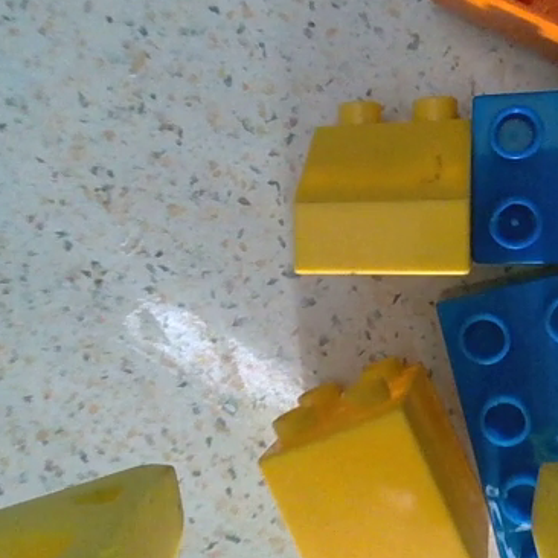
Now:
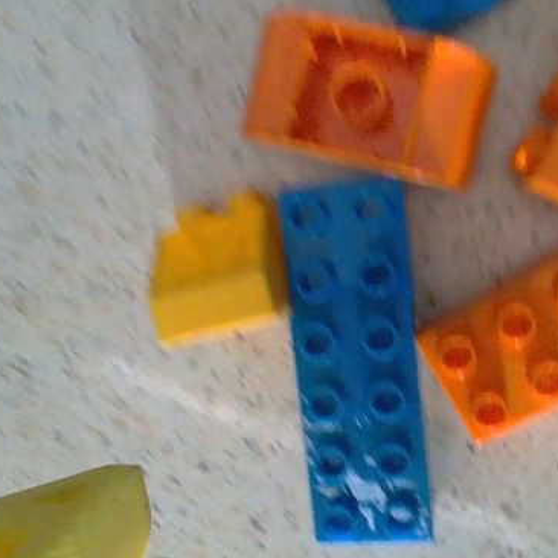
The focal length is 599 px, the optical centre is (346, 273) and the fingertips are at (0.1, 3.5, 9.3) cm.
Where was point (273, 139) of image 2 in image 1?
[486, 5]
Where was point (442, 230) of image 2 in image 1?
out of view
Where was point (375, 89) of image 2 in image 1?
out of view
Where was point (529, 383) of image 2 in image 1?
out of view
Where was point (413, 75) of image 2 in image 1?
out of view
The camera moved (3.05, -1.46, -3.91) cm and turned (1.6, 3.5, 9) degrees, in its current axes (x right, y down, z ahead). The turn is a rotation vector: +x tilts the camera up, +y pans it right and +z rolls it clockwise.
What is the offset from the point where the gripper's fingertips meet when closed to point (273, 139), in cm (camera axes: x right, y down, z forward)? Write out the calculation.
In image 1: (486, 5)
Lens distortion: small
With the camera's turn undone = (486, 5) rotated by (-1.6, -3.5, -9) degrees = (405, 12)
Shift in x = 405 - 273 = 132 px
Pixels from centre = 405 - 346 = 59 px
Depth = (focal length * move right - pixels from centre * move ahead) / shift = (599 * 3.05 - 59 * (-3.91)) / 132 = (1826.95 - (-230.69)) / 132 = 2057.64 / 132 = 15.6 cm
Right of the camera = (x - centre x) * depth / focal length = (273 - 346) * 15.6 / 599 = -1.9 cm
Down from the camera = (y - centre y) * depth / focal length = (139 - 273) * 15.6 / 599 = -3.5 cm
Offset = (right, down, depth) - fingertips = (-1.9, -3.5, 15.6) - (0.1, 3.5, 9.3) = (-2.0, -7.0, 6.3) cm
Between the fingers? no
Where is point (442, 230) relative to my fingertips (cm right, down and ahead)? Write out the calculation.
In image 1: out of view, so can't triangulate
Estimated depth: about 16.5 cm
Right of the camera = (x - centre x) * depth / focal length = (442 - 346) * 16.5 / 599 = 2.6 cm
Down from the camera = (y - centre y) * depth / focal length = (230 - 273) * 16.5 / 599 = -1.2 cm
Offset = (right, down, depth) - fingertips = (2.6, -1.2, 16.5) - (0.1, 3.5, 9.3) = (2.5, -4.7, 7.2) cm
Between the fingers? no
